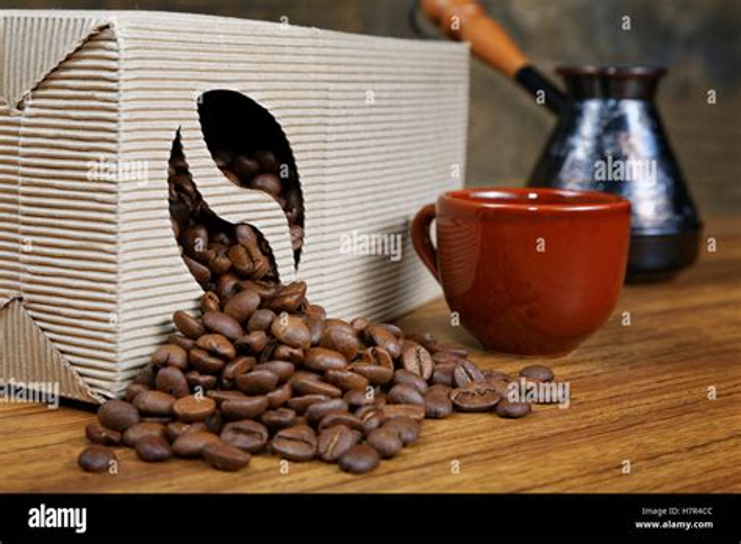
gripper opening for the pile of coffee beans near [280, 361] = 10.6 centimeters
the brown ceramic mug measured width = 6.9 centimeters
the coffee bean near [476, 397] depth from viewpoint = 50.8 centimeters
the mug rim measured length = 6.4 centimeters
width across the coffee bean near [476, 397] = 0.8 centimeters
viewer distance to the mug rim = 59.3 centimeters
